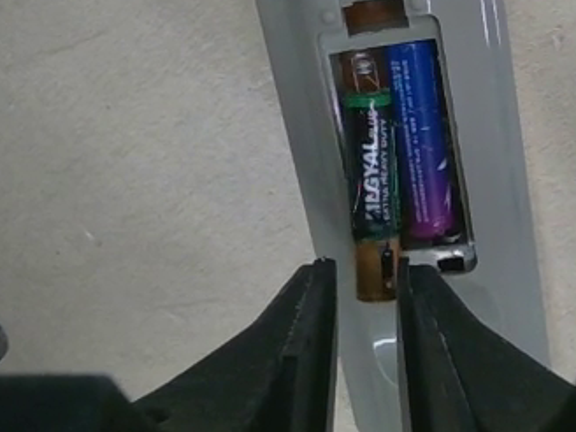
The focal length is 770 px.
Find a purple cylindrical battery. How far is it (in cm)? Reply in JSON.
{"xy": [411, 57], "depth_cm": 14.9}
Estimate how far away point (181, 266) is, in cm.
19.5
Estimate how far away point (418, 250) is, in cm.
16.4
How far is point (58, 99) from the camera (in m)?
0.183
